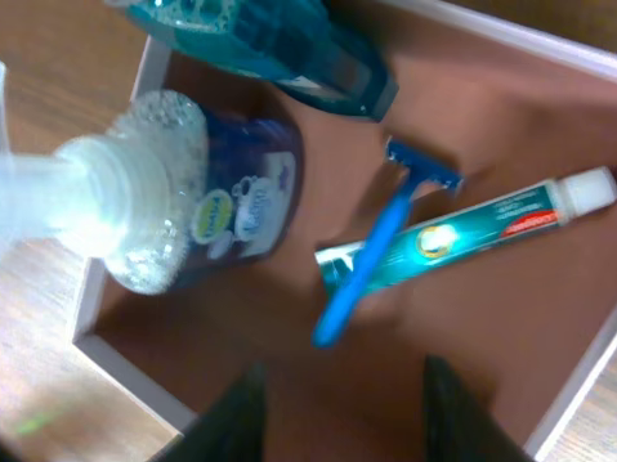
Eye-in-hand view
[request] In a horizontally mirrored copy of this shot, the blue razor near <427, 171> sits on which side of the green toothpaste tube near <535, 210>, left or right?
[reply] right
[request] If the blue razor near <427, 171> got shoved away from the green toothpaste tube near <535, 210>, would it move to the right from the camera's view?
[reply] no
